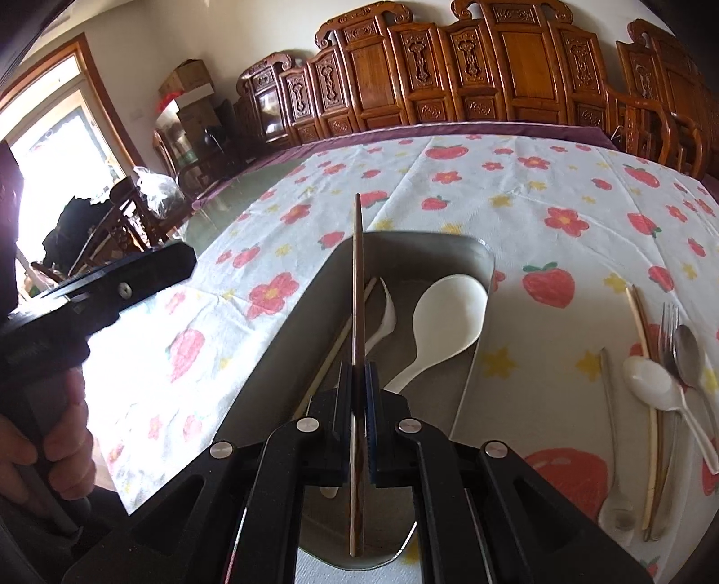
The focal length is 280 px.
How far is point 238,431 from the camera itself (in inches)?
5.89

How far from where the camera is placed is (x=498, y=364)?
0.170 meters

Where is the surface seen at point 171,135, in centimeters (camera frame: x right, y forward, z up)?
(-128.2, 131.5, 115.4)

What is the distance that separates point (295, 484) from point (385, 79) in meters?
1.412

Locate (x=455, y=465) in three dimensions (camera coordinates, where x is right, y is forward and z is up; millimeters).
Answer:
(26, 60, -42)

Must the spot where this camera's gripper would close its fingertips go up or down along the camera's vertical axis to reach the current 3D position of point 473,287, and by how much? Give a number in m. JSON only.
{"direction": "up", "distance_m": 0.048}

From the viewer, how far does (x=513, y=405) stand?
0.148 meters

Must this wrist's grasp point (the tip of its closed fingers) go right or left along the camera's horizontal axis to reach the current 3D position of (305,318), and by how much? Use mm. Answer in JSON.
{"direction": "left", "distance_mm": 39}

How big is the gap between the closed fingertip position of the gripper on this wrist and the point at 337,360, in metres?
0.086

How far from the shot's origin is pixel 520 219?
0.843 feet

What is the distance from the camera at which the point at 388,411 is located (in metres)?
0.089

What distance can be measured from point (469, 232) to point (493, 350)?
0.142 meters

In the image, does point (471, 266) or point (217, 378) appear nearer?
point (471, 266)

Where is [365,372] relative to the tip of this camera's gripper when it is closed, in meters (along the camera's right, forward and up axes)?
(0.002, -0.014, 0.007)

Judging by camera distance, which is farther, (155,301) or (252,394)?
(155,301)

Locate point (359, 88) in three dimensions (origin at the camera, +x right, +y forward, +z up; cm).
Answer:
(0.6, 104.4, 104.0)

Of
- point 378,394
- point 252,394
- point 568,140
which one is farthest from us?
point 568,140

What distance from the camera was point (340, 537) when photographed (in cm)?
12.3

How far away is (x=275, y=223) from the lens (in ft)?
1.406

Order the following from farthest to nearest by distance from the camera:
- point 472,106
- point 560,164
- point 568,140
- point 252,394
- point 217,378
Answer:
point 472,106, point 568,140, point 560,164, point 217,378, point 252,394

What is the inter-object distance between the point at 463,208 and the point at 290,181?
0.423 m

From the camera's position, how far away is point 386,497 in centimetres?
13.6

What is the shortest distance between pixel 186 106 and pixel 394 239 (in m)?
1.973

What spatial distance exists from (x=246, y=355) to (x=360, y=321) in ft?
0.515

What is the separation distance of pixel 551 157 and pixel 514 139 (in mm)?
108

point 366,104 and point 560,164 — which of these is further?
point 366,104

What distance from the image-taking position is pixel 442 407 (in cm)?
16.4
